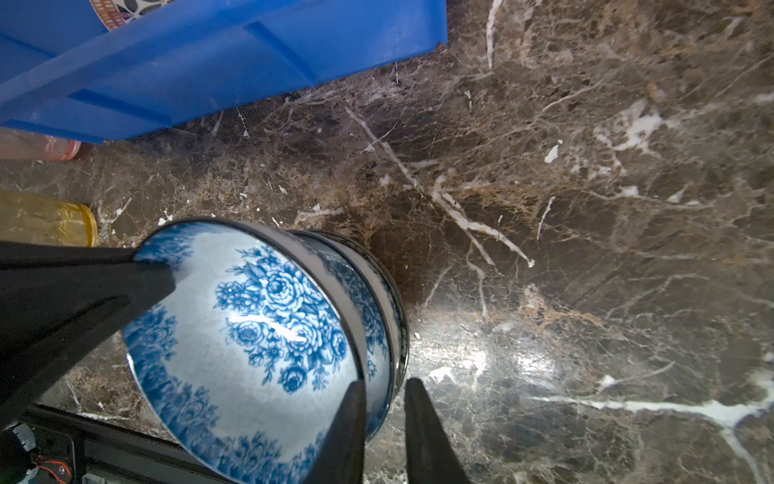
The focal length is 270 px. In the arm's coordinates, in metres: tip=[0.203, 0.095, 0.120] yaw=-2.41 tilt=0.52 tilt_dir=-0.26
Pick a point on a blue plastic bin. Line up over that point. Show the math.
Blue plastic bin: pixel (92, 84)
Spot straight below the gripper: (392, 378)
Error right in the picture ≈ -0.191 m
Error up in the picture ≈ 0.136 m
Picture right, in the arm's axes = (cos(yaw), sin(yaw)) = (cos(-2.41), sin(-2.41)) = (-0.744, -0.668)
Picture up, in the arm's axes = (-sin(yaw), cos(yaw)) = (0.668, -0.744)
Move = error right · picture right + error up · picture up = -0.191 · (-0.744, -0.668) + 0.136 · (0.668, -0.744) = (0.233, 0.026) m
New position = tip + move = (0.203, 0.095) + (0.233, 0.026) = (0.436, 0.121) m
Length of the move = √(0.233² + 0.026²) = 0.234 m
Already lined up (within 0.02 m)? 0.234 ≥ 0.02, so no
